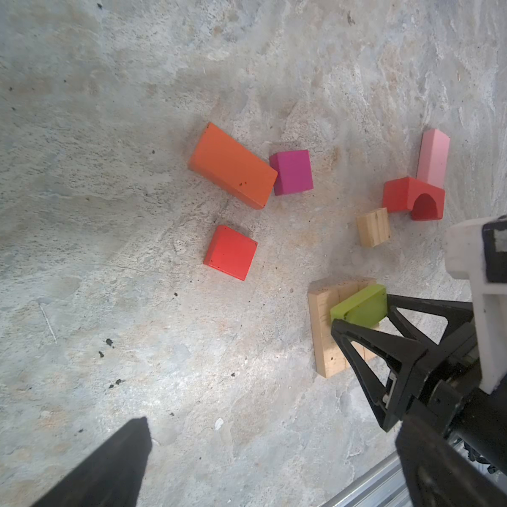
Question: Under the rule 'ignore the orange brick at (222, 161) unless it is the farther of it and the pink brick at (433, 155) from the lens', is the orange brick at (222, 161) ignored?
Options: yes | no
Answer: yes

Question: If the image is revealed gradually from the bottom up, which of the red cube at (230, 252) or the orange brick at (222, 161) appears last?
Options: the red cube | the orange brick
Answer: the orange brick

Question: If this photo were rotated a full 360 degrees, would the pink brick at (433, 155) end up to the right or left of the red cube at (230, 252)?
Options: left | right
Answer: right

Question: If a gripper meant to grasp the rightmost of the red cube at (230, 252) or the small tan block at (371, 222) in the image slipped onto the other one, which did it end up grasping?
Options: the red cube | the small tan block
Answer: the red cube

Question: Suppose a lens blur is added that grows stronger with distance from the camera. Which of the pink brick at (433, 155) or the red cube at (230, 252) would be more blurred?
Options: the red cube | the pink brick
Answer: the pink brick

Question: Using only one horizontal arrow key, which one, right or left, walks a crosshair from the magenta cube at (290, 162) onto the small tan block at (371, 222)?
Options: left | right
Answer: right

